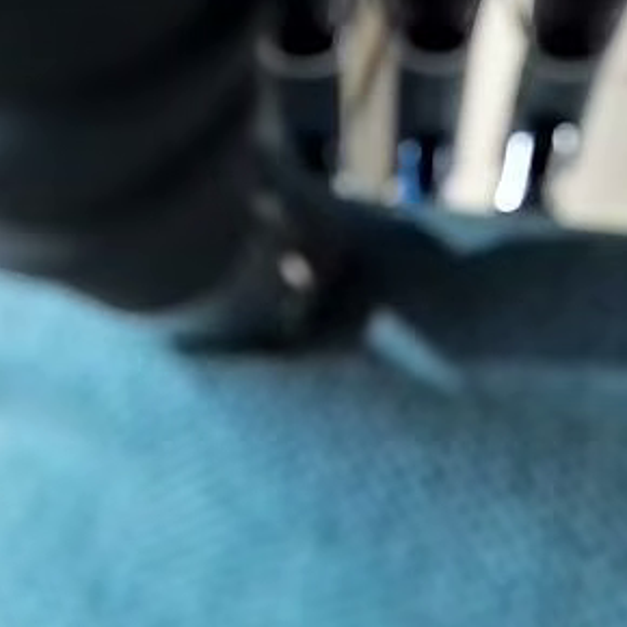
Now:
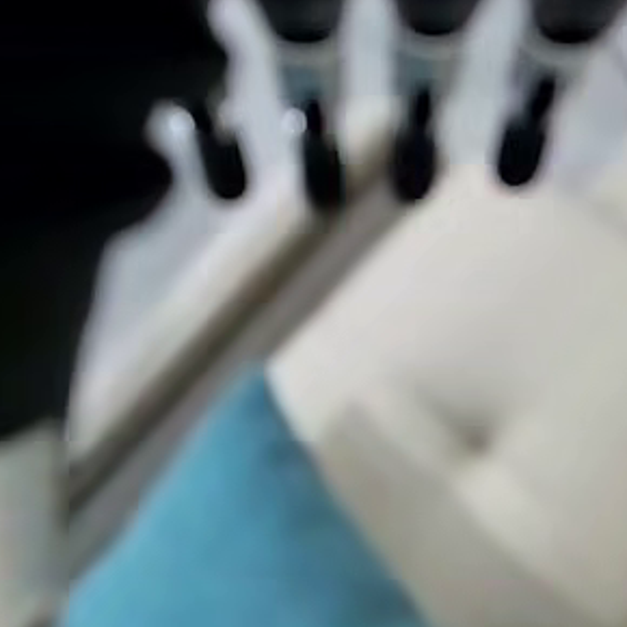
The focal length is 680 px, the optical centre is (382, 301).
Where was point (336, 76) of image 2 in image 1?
moved
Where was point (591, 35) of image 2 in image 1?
on the gripper
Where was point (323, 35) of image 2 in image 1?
on the gripper
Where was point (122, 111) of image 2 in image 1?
on the gripper
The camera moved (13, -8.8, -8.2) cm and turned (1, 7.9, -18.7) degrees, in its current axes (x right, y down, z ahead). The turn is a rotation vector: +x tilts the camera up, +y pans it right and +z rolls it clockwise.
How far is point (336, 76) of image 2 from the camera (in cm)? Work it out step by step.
Match in image 1: it moved, so can't triangulate
Estimated depth ≈ 14.4 cm
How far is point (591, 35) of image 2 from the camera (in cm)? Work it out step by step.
Match in image 1: it moves with the camera, so can't triangulate
Estimated depth ≈ 10.6 cm
